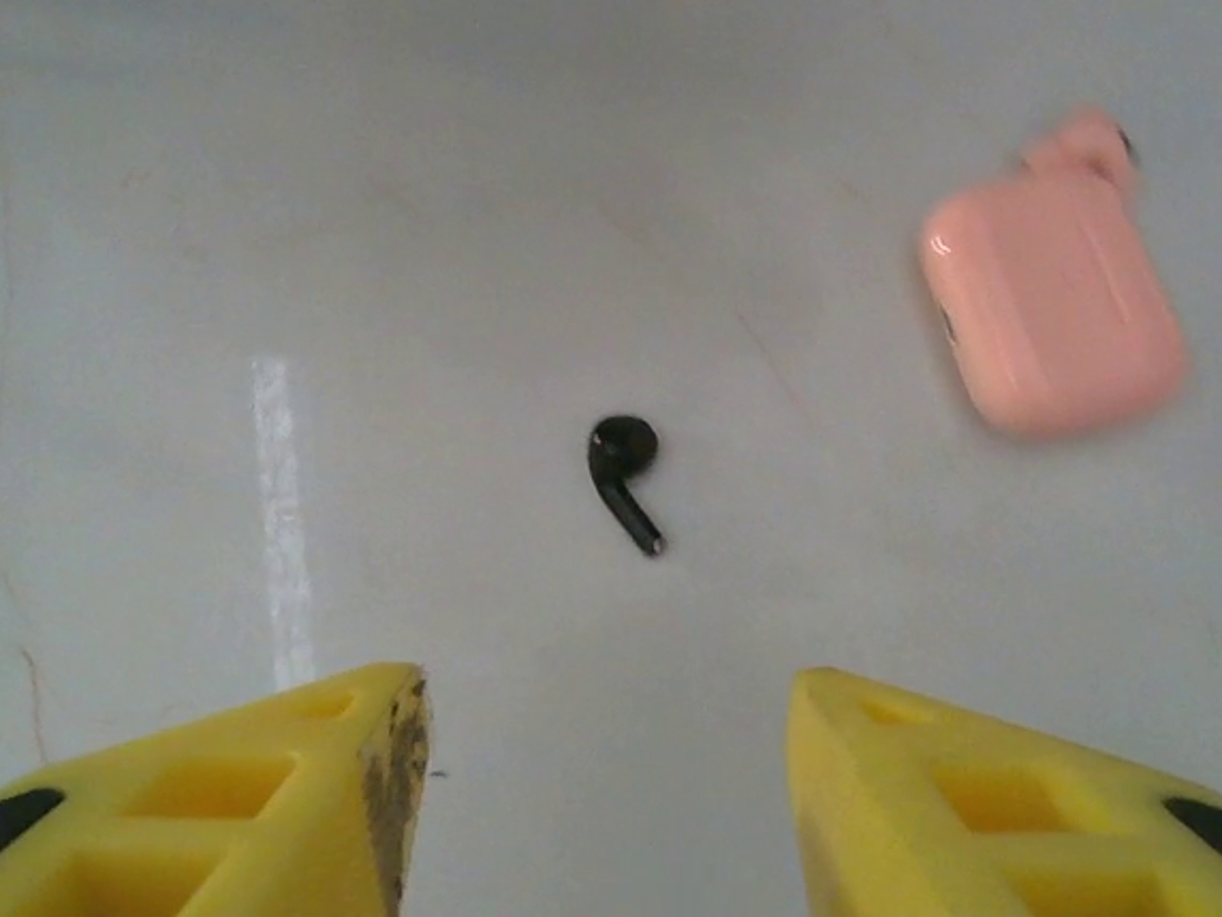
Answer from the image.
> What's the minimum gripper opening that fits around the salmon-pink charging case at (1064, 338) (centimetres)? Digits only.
4.3
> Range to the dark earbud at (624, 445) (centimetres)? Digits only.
19.5
